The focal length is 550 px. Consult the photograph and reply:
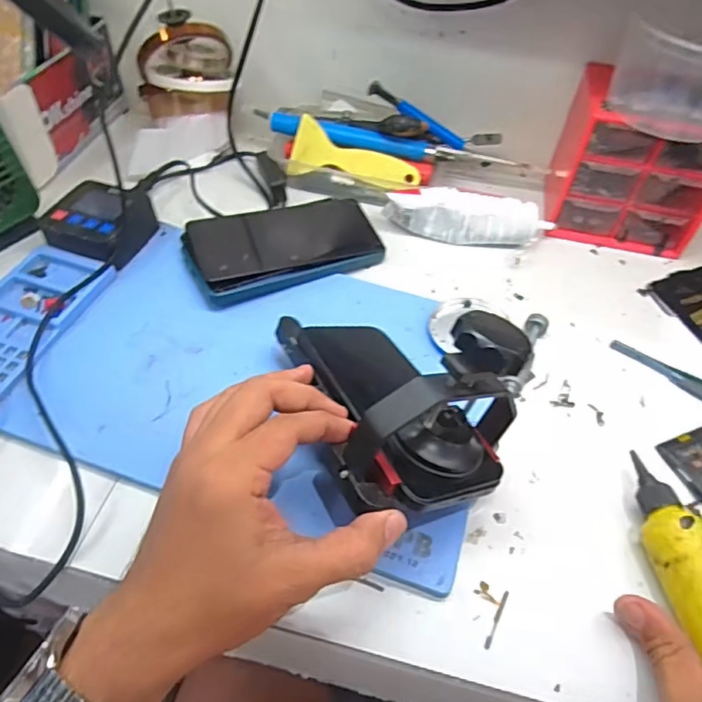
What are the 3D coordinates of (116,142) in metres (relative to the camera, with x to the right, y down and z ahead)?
(-0.271, -0.242, 0.633)

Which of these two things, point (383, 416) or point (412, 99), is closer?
point (383, 416)

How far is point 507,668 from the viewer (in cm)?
28.6

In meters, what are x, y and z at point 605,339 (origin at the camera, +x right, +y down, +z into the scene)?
(0.203, -0.009, 0.436)

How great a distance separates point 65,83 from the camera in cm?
52.3

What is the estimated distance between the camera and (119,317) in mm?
412

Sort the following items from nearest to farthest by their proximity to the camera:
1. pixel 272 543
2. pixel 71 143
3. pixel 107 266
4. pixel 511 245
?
pixel 272 543 → pixel 107 266 → pixel 511 245 → pixel 71 143

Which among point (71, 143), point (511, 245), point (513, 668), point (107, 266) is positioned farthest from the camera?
point (71, 143)

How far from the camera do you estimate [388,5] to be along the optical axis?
0.496 meters

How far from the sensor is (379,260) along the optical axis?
0.479 m

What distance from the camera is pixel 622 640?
293mm

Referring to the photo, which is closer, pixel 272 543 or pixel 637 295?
pixel 272 543

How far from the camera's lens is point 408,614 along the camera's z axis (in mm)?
301

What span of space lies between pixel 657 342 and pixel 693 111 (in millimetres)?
184

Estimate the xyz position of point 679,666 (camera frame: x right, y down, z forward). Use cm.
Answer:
(15.9, 15.3, 26.5)

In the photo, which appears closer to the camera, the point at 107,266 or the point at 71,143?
the point at 107,266

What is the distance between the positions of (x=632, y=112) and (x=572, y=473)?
294mm

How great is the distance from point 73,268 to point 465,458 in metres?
0.350

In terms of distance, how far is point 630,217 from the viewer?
1.638 ft

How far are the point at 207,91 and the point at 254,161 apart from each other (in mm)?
77

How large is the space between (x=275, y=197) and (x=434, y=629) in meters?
0.388

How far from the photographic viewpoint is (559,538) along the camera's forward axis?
33.1 cm

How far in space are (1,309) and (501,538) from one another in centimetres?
38.6
